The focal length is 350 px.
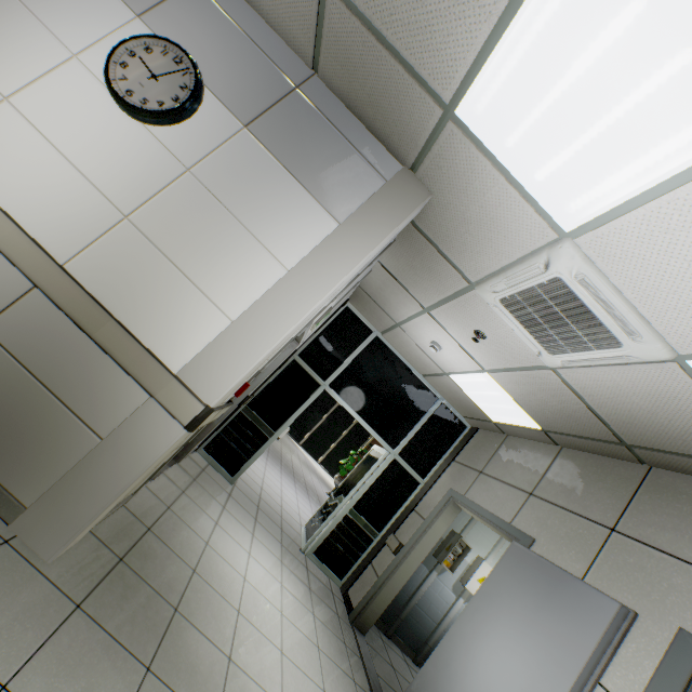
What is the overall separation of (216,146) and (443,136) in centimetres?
149

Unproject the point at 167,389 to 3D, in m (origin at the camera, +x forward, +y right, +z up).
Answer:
(2.06, -1.06, -0.26)

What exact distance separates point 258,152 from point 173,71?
714mm

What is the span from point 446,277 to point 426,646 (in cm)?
557

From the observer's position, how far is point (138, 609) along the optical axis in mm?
2100

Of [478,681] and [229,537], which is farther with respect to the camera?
[229,537]

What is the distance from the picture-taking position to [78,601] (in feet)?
6.03

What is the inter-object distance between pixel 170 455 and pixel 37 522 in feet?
3.17

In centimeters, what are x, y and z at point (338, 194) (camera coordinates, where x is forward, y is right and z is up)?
(245, -5, 108)

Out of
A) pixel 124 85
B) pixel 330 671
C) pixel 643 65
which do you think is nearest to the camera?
pixel 643 65

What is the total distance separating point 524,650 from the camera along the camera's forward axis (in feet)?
8.14

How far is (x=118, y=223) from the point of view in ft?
7.09

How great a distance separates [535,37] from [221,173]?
1.85 m

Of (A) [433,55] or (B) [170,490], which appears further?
(B) [170,490]

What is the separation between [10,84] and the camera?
213 centimetres

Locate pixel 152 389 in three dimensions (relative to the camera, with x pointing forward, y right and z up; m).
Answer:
(2.04, -1.14, -0.26)

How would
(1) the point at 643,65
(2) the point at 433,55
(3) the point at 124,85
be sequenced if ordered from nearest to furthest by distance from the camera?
(1) the point at 643,65 → (2) the point at 433,55 → (3) the point at 124,85

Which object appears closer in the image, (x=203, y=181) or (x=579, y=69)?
(x=579, y=69)

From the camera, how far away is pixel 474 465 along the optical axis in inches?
200

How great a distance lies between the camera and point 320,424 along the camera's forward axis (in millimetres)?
18562

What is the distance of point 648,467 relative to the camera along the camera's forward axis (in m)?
3.09

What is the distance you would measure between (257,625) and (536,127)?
400 cm

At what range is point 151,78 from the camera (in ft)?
7.32
